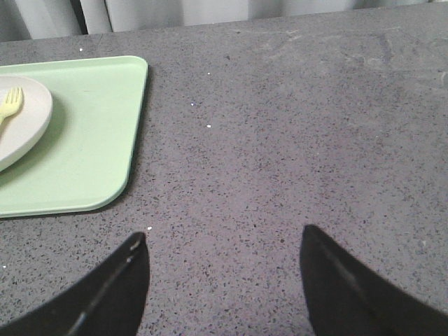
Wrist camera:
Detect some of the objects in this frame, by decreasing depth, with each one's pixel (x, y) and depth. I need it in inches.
- yellow fork: [12, 102], 17.4 in
- white plate: [19, 132], 15.9 in
- green tray: [81, 162], 14.5 in

